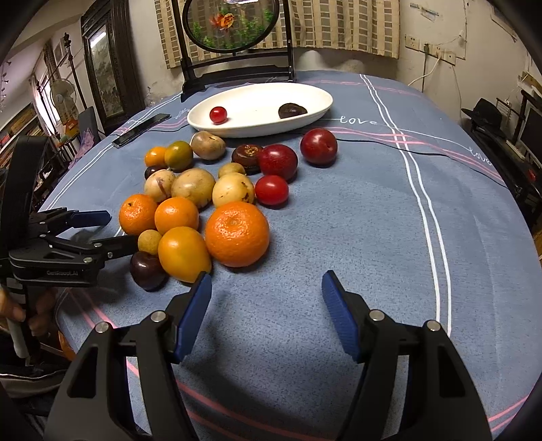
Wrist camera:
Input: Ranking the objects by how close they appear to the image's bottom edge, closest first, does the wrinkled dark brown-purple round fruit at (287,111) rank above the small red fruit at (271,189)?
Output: no
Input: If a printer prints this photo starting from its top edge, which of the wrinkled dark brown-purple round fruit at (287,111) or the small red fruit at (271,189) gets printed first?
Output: the wrinkled dark brown-purple round fruit
